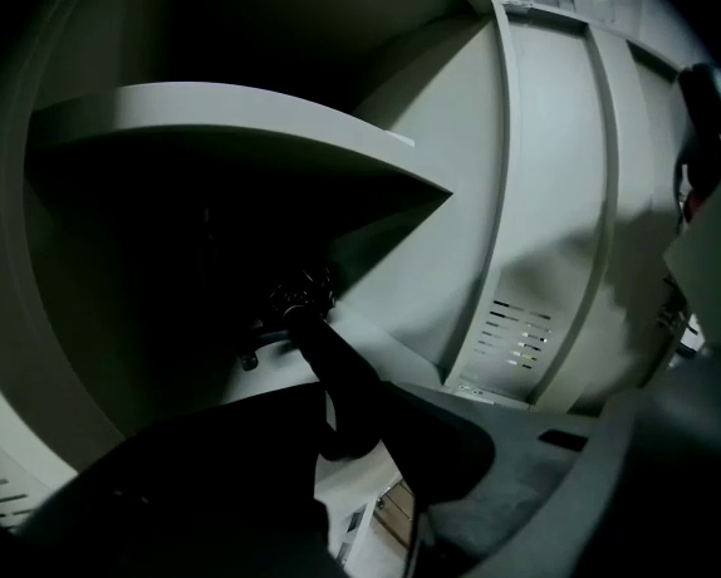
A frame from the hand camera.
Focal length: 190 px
### From the camera's point of view, is pixel column 495, row 344 or pixel column 493, row 165 farther away?
pixel column 495, row 344

### Tell me how far into the scene pixel column 376, row 327 sits, measured from the camera. Use millimeters. A rough figure will do.
287 mm

### What's the depth of pixel column 393, row 162 in this frame? Use millimeters. A rough figure will do.
114 mm

### Kindly provide the distance between pixel column 493, row 165 and pixel column 376, row 327. Use millimeters. A rough figure will do.
247 mm

### how far away is pixel column 423, row 244 from the camera in this shot
Use millimeters. A rough figure will do.
203 mm

